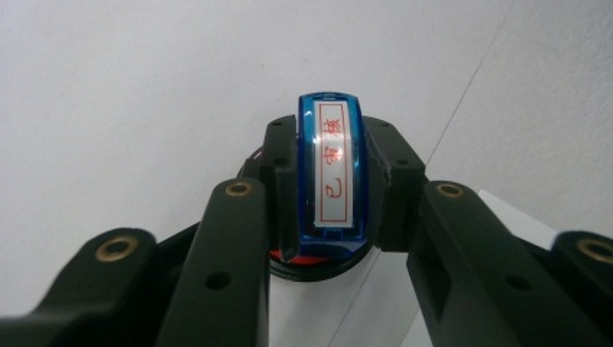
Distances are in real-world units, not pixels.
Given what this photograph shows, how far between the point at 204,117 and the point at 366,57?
97 mm

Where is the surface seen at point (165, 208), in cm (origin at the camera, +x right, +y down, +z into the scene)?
(-6.7, 1.7, 15.1)

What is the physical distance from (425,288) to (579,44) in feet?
0.631

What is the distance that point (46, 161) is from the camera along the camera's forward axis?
162mm

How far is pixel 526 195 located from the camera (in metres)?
0.148

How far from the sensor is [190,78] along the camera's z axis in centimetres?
17.7

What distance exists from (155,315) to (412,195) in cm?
6.8

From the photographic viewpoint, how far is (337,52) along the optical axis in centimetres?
18.0

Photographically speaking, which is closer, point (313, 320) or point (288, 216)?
point (288, 216)

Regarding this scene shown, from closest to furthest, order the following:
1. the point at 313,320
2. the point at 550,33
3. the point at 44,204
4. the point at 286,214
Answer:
the point at 286,214, the point at 313,320, the point at 44,204, the point at 550,33

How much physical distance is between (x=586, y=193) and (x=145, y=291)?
0.187 metres

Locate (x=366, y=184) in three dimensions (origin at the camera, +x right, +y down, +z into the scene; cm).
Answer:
(2.0, 0.4, 10.1)

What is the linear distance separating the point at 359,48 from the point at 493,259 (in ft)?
0.498

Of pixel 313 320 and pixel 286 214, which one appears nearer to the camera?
pixel 286 214

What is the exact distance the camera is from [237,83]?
17.5cm

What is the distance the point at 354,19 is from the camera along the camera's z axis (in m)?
0.189

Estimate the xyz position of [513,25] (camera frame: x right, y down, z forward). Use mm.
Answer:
(124, -88, 184)

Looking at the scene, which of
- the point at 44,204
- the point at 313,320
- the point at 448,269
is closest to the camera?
the point at 448,269

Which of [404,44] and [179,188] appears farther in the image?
[404,44]

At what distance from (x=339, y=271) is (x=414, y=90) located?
4.13 inches

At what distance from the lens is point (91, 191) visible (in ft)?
0.509

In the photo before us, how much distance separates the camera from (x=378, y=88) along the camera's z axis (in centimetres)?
17.1

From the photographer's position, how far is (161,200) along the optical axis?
0.153 metres
